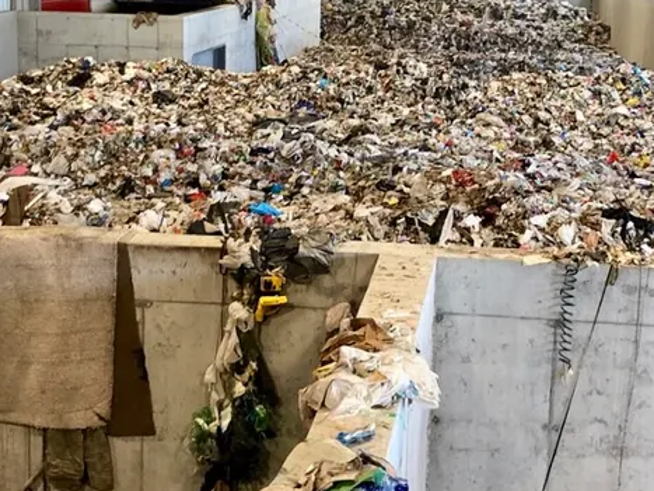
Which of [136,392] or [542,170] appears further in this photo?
[542,170]

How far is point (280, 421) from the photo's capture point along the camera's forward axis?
7.76 m

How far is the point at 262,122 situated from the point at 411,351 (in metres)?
8.74

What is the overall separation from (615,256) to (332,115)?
8792 mm

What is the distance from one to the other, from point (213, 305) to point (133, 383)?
746mm

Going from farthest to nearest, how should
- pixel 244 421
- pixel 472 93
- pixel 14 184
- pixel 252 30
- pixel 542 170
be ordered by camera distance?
1. pixel 252 30
2. pixel 472 93
3. pixel 542 170
4. pixel 14 184
5. pixel 244 421

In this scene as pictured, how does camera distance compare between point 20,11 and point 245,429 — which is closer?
point 245,429

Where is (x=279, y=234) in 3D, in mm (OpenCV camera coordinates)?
(-294, -66, 7587)

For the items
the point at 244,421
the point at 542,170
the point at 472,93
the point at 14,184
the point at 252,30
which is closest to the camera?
the point at 244,421

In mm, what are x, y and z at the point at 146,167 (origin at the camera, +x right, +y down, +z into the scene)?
(-1715, -740, 11643)

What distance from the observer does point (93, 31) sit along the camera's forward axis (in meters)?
19.7

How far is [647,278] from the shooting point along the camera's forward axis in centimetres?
747

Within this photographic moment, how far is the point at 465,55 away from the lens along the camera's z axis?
27.6 m

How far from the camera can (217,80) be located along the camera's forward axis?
18.1m

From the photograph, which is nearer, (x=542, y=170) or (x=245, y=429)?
(x=245, y=429)

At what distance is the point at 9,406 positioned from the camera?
7967 millimetres

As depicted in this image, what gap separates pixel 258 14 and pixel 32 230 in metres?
18.5

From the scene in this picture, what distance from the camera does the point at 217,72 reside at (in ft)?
62.0

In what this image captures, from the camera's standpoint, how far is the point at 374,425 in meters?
5.70

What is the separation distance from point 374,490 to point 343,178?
244 inches

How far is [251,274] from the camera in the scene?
7.54 metres

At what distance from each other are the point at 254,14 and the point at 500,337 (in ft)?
61.7

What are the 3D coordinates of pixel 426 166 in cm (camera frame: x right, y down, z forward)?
(96, -76, 1169)
